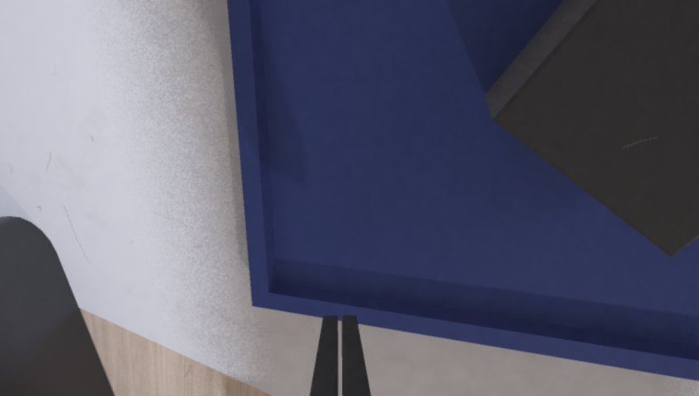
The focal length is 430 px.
What is the depth value of the tray at column 434, row 190? Answer: Its depth is about 12.9 centimeters.
Please report the distance between the lens and the cube at column 615, row 109. Answer: It's roughly 7.3 centimeters from the lens.
which one closer to camera, the surface at column 568, row 263 or the surface at column 132, row 201? Answer: Going with the surface at column 568, row 263.
How far away does the surface at column 18, row 49 sit from the point where this was shot? Answer: Maybe 15.4 centimeters.
